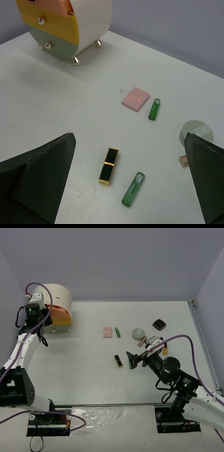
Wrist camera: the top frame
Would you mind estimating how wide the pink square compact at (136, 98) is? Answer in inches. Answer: It's about 2.2in across.
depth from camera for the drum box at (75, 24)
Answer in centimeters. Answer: 46.6cm, roughly.
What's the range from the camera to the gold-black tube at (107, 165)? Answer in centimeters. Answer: The depth is 37.6cm.
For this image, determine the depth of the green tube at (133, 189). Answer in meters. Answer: It's about 0.355m away.
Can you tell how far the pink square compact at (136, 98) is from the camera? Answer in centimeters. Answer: I'd estimate 51.7cm.
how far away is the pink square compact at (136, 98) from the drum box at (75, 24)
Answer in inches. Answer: Looks like 9.8in.
